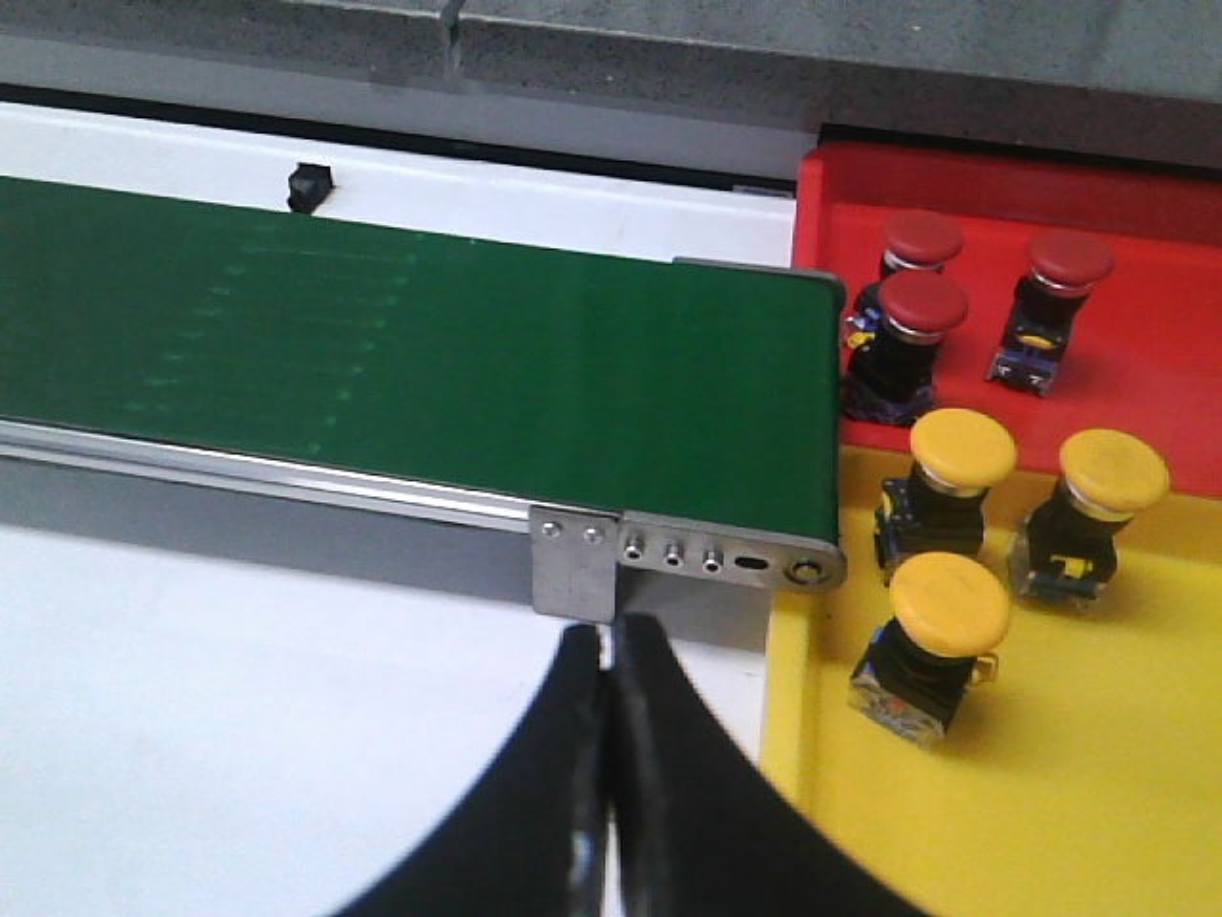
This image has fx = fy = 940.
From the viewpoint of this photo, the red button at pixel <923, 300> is 40.5 cm away.
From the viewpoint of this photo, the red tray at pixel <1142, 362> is 49.4 cm away.
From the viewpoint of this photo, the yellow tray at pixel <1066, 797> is 33.6 cm away.
